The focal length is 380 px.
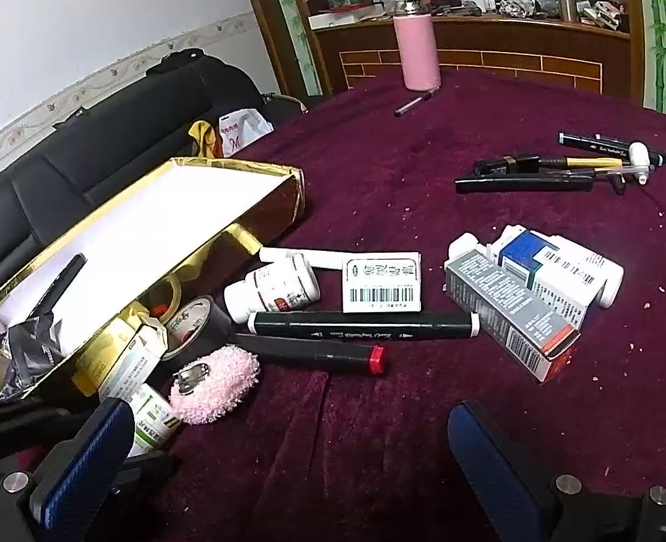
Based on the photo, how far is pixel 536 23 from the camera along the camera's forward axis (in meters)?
0.844

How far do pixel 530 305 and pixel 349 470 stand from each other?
135 millimetres

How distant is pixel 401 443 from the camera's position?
0.593 ft

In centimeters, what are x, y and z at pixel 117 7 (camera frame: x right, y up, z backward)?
(-83.2, 110.5, -109.4)

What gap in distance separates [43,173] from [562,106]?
4.370ft

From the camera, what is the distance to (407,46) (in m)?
0.572

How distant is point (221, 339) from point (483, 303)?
165 mm

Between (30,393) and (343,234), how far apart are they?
278mm

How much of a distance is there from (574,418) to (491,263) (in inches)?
4.30

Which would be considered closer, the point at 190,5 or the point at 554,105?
the point at 554,105

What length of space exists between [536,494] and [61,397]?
27.9 cm

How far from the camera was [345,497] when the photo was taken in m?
0.163

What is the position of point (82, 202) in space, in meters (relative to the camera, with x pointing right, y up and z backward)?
(-0.775, 0.226, -0.992)

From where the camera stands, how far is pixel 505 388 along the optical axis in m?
0.192

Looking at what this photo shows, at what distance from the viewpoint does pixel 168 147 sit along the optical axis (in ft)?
3.942

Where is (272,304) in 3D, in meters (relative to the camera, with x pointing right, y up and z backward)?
(-0.041, -0.022, -0.251)

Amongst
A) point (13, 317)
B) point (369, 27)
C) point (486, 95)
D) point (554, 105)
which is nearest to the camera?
point (13, 317)

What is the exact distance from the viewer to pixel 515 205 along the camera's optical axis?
31.7cm

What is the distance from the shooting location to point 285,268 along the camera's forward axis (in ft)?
0.833

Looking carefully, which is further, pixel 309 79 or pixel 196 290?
pixel 309 79

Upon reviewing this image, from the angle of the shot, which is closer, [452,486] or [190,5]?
[452,486]

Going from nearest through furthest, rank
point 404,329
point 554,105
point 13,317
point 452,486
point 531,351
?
point 452,486
point 531,351
point 404,329
point 13,317
point 554,105

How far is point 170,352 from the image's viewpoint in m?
0.228
